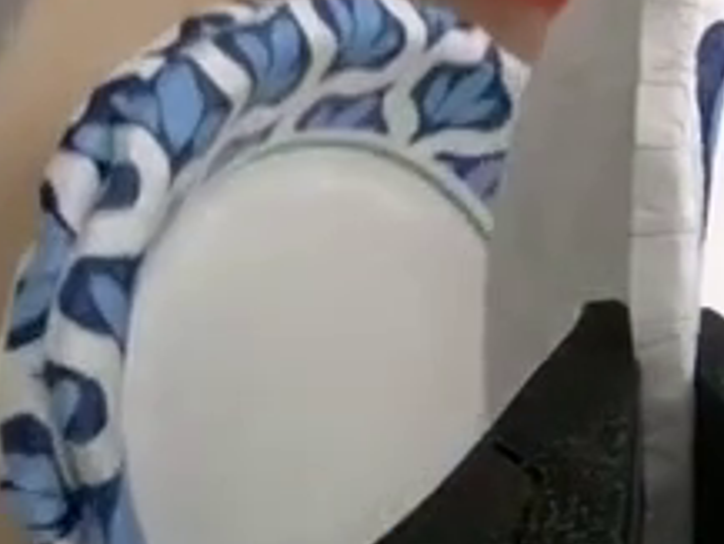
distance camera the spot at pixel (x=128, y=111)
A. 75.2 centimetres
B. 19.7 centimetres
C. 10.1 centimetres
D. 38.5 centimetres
B
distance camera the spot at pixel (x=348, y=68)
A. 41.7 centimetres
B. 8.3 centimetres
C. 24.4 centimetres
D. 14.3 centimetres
C
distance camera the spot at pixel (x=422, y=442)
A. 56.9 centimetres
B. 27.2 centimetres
B
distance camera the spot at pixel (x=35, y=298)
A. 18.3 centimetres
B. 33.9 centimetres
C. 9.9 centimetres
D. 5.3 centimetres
A
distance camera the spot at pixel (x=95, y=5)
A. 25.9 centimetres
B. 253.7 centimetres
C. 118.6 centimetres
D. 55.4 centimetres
A
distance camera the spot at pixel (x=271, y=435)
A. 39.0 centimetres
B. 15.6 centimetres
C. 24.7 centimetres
C
